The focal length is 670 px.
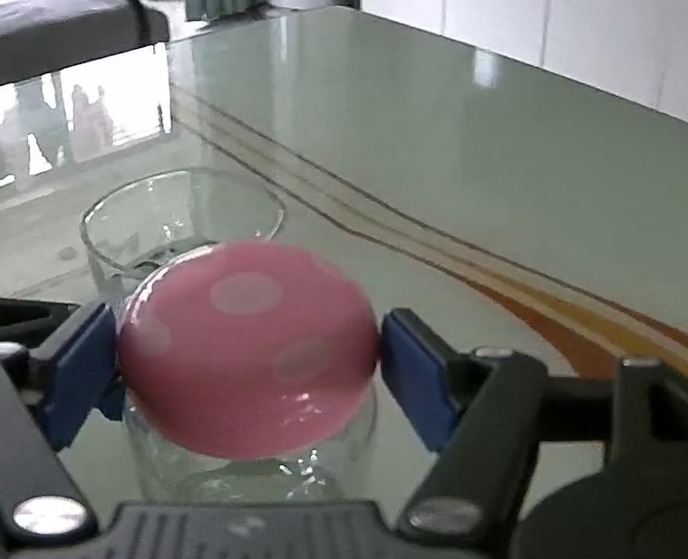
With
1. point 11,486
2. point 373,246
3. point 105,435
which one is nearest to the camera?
point 11,486

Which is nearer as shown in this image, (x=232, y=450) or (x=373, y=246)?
(x=232, y=450)

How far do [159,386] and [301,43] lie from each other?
2.265 feet

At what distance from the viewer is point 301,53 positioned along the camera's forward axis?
2.380 ft

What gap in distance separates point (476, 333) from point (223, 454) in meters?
0.242

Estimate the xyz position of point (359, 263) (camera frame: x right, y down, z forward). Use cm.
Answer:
(0.9, -1.0, 40.6)

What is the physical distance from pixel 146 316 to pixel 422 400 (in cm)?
5.6

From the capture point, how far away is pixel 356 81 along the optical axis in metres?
0.657

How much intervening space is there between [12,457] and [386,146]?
494 mm

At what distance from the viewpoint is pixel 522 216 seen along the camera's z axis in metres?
0.454

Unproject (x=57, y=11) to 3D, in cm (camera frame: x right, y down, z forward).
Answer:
(-46.8, -43.5, 96.8)

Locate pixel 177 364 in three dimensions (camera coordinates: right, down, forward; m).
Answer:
(-0.031, 0.017, 0.125)

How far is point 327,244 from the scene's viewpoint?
421 mm

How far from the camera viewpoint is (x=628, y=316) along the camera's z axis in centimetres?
36.7

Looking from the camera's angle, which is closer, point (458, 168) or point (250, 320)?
point (250, 320)

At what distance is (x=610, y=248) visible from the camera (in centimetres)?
42.5

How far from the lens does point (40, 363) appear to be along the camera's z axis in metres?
0.097

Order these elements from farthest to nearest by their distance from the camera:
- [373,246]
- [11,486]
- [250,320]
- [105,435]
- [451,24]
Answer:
1. [451,24]
2. [373,246]
3. [105,435]
4. [250,320]
5. [11,486]

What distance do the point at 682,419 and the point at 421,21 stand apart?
2.084 meters

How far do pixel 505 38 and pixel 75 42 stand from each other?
128.1 cm

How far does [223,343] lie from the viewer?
126 millimetres

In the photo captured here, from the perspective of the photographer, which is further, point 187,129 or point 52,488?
point 187,129

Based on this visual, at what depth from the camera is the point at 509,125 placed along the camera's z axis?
1.902 feet
